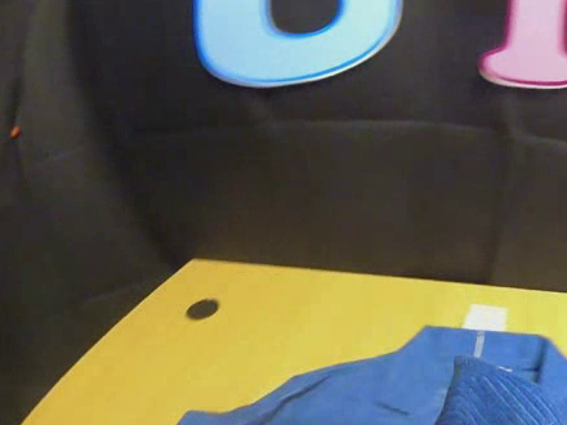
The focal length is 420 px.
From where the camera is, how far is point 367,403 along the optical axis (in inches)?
14.11

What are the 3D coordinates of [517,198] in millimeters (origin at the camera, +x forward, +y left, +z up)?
(474, -297, 31)

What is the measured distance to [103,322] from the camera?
771 millimetres

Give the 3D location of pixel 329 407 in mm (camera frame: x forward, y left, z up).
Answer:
(369, -36, -219)

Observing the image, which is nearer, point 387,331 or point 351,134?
point 387,331

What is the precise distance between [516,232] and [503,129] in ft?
0.543

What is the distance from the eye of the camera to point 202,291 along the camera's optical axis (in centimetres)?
67.5

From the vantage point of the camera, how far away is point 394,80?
1.608 ft

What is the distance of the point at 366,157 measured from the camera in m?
0.552

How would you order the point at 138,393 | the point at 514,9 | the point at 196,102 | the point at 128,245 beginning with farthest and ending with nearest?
the point at 128,245, the point at 196,102, the point at 138,393, the point at 514,9

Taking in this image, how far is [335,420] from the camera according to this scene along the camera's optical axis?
1.145 ft

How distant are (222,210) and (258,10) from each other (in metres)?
0.347

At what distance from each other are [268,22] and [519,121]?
0.365 metres

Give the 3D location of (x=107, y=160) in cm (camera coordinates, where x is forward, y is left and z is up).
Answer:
(65.3, 30.6, 11.3)

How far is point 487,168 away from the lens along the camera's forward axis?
47.9cm

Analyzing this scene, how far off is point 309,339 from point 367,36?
1.446 feet

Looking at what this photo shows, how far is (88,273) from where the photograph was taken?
2.375 feet

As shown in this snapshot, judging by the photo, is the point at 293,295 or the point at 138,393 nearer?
the point at 138,393

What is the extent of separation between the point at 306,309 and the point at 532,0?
1.793 ft

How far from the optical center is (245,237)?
675 millimetres

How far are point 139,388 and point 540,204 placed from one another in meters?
0.585

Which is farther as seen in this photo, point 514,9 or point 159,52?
point 159,52

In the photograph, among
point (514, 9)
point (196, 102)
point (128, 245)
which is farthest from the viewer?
point (128, 245)
